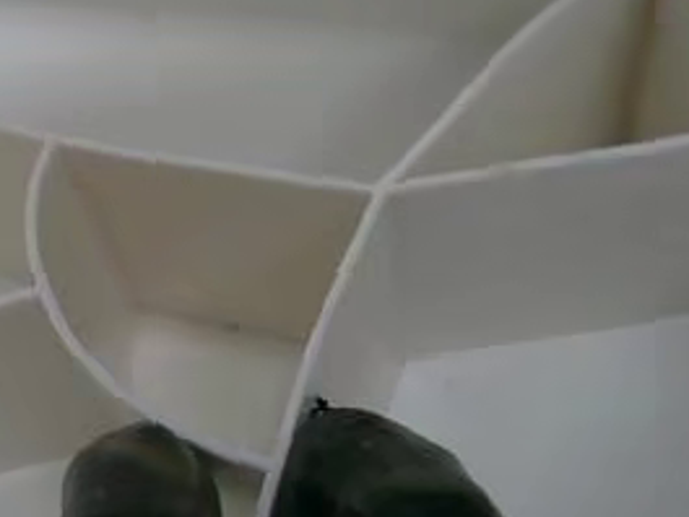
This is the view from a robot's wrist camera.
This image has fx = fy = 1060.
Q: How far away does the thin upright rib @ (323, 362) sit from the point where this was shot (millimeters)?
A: About 99 mm from the camera.
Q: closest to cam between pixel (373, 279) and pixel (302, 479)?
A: Going with pixel (302, 479).
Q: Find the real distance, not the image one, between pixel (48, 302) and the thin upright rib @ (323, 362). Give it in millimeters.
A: Just about 31 mm.
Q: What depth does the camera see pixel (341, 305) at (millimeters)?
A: 101 mm or so.
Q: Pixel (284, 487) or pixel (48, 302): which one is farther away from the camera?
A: Pixel (48, 302) is farther.
